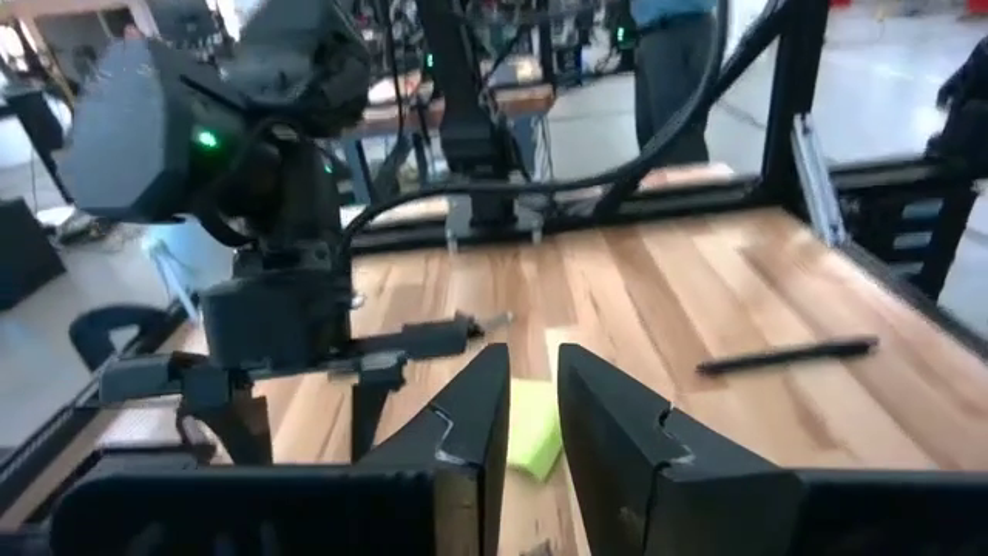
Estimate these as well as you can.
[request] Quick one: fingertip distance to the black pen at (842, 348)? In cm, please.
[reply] 38.3 cm
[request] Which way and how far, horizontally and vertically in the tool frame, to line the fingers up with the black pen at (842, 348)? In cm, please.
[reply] right by 26.0 cm / down by 12.6 cm
